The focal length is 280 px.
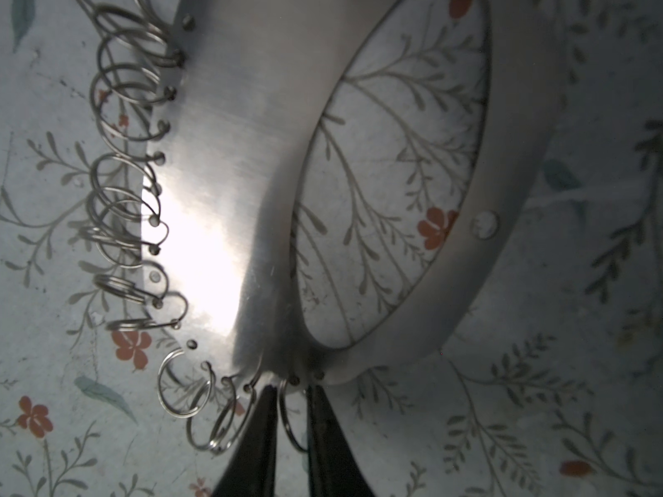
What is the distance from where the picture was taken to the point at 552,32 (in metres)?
0.09

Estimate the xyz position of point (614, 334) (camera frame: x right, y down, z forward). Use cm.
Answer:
(9.3, 2.7, 10.9)

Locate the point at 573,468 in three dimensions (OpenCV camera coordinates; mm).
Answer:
(89, 77, 120)

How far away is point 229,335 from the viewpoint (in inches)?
4.03

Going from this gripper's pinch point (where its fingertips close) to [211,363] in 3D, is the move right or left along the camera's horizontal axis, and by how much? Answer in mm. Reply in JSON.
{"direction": "left", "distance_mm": 33}

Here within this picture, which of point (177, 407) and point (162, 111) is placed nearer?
point (162, 111)

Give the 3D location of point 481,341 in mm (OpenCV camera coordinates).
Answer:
(52, 31, 108)

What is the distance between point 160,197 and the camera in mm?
90

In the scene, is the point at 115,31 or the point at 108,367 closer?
the point at 115,31

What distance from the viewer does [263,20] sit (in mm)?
80

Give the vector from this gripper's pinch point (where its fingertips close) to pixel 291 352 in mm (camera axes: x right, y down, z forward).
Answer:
(-1, -12, 11)

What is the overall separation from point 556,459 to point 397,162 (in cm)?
12.0

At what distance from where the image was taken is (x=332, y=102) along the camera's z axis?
0.289 feet

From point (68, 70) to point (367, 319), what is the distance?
13.1 centimetres

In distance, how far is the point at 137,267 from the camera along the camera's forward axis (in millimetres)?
96

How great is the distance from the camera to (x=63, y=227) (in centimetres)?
9.2

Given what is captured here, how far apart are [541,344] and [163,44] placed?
158mm

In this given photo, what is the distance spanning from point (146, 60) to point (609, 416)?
19.7cm

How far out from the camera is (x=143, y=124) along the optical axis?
0.282 feet

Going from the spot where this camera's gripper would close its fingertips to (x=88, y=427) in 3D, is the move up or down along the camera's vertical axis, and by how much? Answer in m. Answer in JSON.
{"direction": "down", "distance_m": 0.026}

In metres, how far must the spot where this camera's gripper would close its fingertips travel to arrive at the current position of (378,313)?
0.04

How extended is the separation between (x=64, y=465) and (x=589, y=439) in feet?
0.72

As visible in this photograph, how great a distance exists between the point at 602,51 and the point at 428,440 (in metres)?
0.13

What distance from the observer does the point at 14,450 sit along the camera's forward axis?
11.2 centimetres
